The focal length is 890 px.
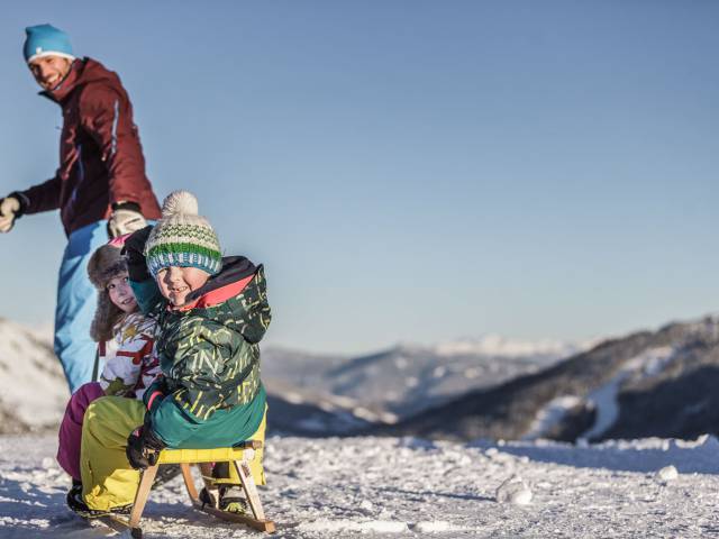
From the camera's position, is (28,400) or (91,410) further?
(28,400)

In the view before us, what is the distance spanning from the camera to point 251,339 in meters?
3.32

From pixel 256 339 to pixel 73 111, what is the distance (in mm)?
2680

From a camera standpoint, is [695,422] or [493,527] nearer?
[493,527]

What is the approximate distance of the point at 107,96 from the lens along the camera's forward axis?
5.30 m

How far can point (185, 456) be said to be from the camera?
11.0ft

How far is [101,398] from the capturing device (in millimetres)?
3490

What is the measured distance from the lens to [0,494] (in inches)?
189

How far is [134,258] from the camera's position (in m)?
3.65

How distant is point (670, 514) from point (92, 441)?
8.64 feet

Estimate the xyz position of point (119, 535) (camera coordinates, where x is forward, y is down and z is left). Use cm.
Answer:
(330, 99, 89)

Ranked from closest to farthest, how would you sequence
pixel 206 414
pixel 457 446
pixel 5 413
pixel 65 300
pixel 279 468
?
pixel 206 414 → pixel 65 300 → pixel 279 468 → pixel 457 446 → pixel 5 413

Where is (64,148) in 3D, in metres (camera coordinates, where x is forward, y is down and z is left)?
(5.40, -0.73, 1.79)

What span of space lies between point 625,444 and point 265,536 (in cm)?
546

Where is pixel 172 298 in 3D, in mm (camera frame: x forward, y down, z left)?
(3318, 107, 699)

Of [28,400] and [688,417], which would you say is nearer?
[28,400]

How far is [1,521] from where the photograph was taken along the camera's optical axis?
381cm

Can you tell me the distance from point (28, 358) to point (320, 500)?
19.8m

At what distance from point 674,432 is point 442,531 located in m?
34.1

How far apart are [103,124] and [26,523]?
242 cm

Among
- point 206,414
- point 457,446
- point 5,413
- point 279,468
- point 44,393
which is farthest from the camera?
point 44,393

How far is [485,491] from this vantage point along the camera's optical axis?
5.16 meters

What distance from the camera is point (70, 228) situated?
5324 mm
